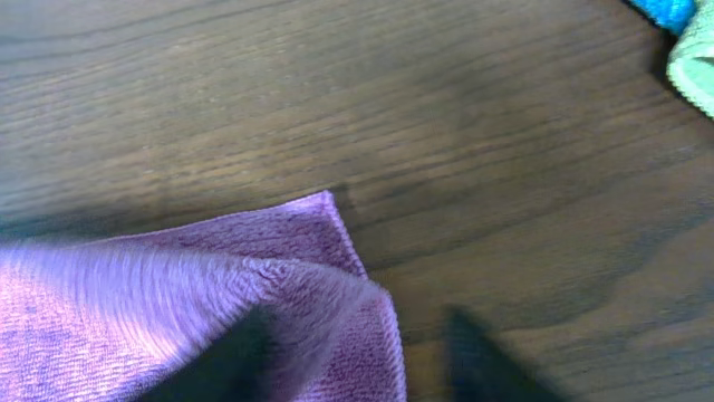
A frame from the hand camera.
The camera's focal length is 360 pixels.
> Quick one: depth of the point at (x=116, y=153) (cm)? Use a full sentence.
The estimated depth of the point at (x=116, y=153) from the camera is 17.6 centimetres.
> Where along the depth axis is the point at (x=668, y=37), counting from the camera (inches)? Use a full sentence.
The camera is separated from the point at (x=668, y=37) by 6.2 inches.
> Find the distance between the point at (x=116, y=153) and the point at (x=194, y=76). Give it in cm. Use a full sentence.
The 3D distance between the point at (x=116, y=153) and the point at (x=194, y=76) comes to 5.4 centimetres.
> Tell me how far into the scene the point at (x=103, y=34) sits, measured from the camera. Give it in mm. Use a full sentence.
The range from the camera to the point at (x=103, y=34) is 203 millimetres.
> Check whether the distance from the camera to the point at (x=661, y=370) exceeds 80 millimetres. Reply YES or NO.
YES
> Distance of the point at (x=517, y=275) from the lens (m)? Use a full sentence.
The point at (x=517, y=275) has a depth from the camera of 0.136 metres.
